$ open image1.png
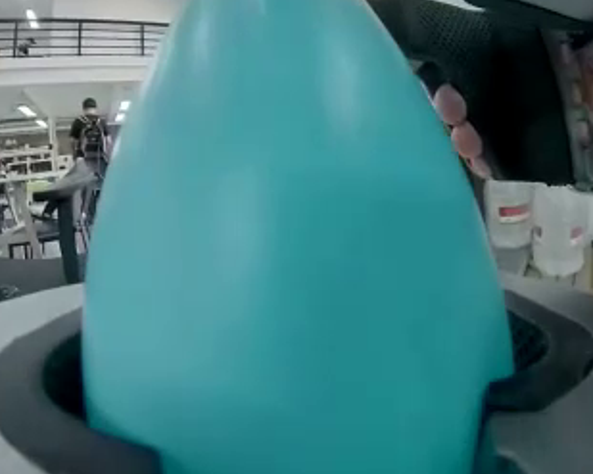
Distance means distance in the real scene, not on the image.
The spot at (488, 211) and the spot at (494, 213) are 0.04 metres apart.
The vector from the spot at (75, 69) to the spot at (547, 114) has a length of 6.10 metres.
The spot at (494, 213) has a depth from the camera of 1.56 metres.
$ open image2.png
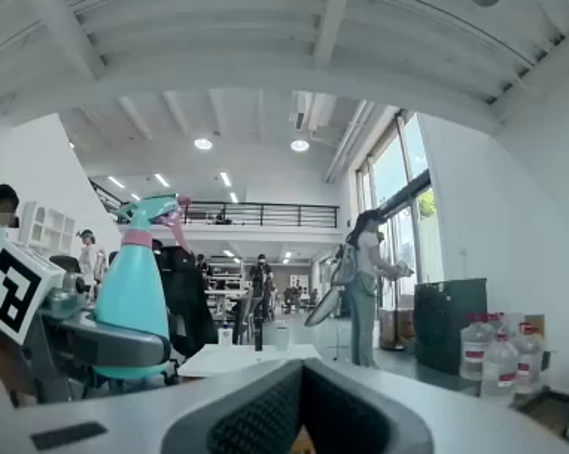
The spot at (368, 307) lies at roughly 1.84 metres from the camera.
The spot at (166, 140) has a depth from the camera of 7.03 metres.
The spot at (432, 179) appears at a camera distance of 2.91 metres.
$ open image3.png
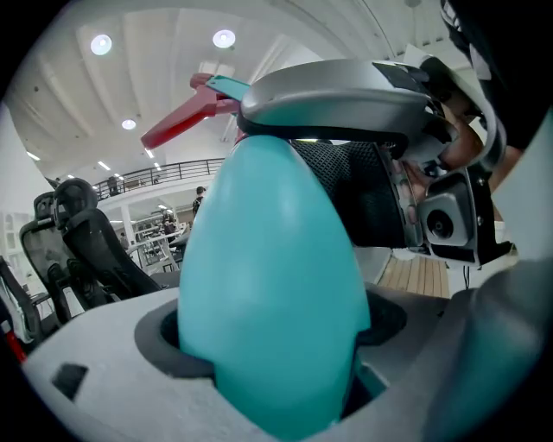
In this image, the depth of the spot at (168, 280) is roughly 0.75 metres.
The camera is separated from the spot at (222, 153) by 5.58 metres.
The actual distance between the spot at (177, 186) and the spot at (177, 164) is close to 0.98 metres.
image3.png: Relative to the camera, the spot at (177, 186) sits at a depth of 4.42 metres.
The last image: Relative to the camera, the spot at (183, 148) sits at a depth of 4.44 metres.
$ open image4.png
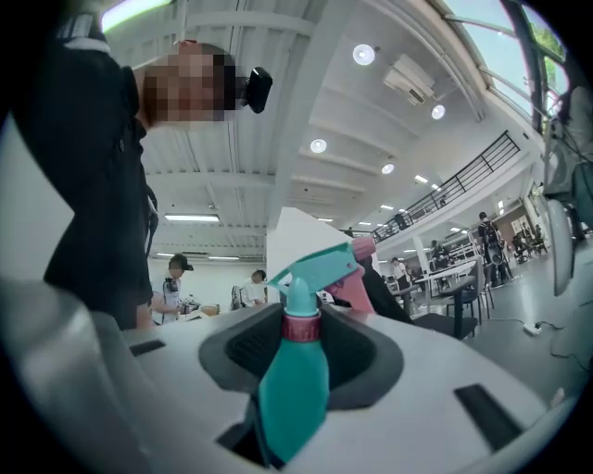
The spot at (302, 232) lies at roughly 4.26 metres from the camera.
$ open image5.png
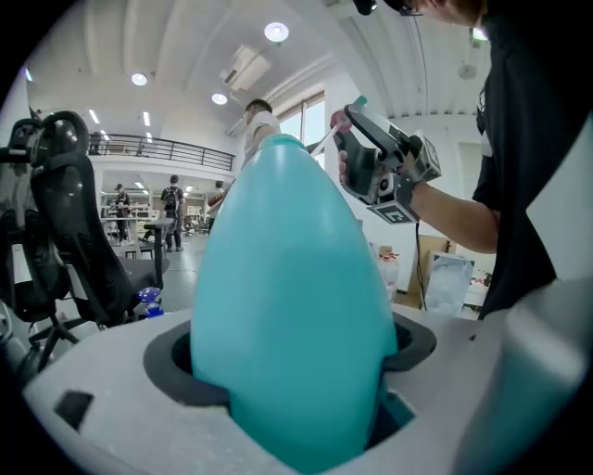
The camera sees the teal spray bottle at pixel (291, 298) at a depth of 0.07 metres.
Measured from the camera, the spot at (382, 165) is 0.19 metres away.
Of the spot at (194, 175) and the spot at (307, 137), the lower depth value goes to the spot at (307, 137).
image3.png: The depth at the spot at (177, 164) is 4.38 metres.
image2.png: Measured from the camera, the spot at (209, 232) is 6.81 metres away.
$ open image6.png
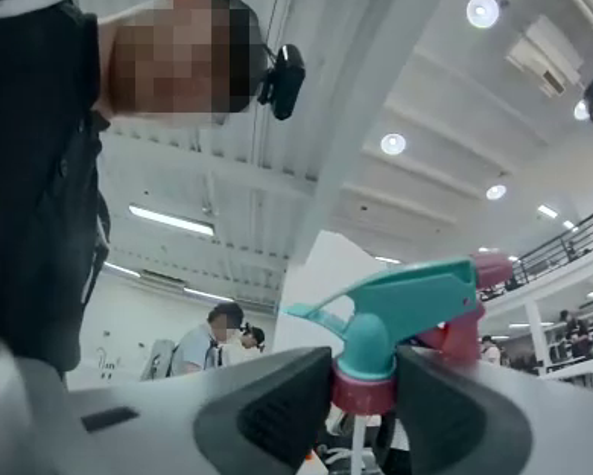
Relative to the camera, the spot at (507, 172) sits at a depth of 4.43 metres.
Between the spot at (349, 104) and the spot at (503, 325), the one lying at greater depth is the spot at (503, 325).
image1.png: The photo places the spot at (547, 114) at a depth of 0.09 metres.
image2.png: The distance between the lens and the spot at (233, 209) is 7.22 metres.
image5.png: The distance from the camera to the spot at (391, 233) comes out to 2.04 metres.
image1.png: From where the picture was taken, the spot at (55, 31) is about 3.47 metres away.
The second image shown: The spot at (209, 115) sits 6.40 metres from the camera.
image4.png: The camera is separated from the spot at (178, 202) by 2.34 metres.
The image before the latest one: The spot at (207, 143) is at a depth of 4.37 metres.
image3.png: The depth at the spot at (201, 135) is 4.74 metres.
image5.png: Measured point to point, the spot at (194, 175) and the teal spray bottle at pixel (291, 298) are 6.20 metres apart.
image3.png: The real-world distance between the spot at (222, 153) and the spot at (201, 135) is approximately 1.25 metres.
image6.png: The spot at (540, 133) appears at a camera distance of 3.14 metres.
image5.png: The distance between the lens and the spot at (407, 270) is 1.85 metres.
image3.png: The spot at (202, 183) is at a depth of 5.08 metres.
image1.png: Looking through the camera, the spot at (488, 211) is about 1.58 metres away.
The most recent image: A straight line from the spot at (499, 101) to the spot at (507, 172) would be 2.33 metres long.
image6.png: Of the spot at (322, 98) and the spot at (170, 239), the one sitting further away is the spot at (170, 239).
